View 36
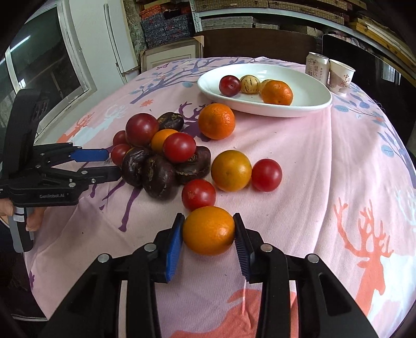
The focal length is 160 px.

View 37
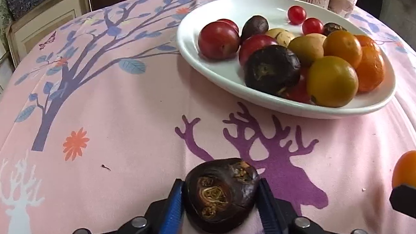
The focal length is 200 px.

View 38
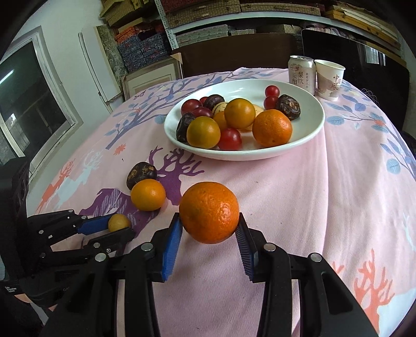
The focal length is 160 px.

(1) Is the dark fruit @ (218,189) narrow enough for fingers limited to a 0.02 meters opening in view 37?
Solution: no
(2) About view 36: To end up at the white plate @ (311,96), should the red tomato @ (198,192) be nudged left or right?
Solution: right
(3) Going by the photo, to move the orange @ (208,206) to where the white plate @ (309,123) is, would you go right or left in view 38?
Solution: right
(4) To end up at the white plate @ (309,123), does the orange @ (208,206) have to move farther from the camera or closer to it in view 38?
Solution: farther
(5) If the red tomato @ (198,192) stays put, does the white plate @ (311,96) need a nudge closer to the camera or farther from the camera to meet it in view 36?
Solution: closer
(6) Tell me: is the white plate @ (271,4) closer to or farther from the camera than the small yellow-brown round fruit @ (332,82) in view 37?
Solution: farther
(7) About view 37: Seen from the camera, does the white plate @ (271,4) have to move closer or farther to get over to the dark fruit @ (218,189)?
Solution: closer
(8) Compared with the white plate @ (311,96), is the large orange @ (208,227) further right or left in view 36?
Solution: left
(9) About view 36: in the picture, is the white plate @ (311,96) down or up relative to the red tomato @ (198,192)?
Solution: up
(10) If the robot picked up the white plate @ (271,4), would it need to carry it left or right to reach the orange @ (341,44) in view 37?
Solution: right
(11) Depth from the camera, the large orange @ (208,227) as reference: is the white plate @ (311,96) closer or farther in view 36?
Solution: farther
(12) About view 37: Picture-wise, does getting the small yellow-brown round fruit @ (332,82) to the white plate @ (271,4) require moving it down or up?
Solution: up
